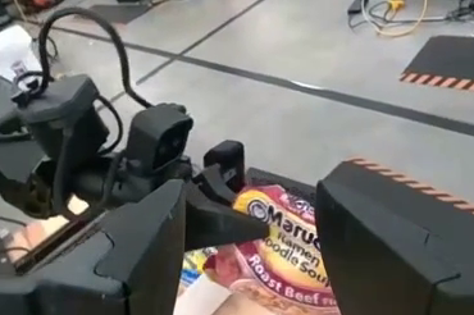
1. Is the packet at [268, 268] left or right of the gripper, and by how much?
Right 1.3 inches.
2. Tool tip moves 5 inches along its heading. Still short of the packet at [268, 268] afterwards? Reply YES or NO.
YES.
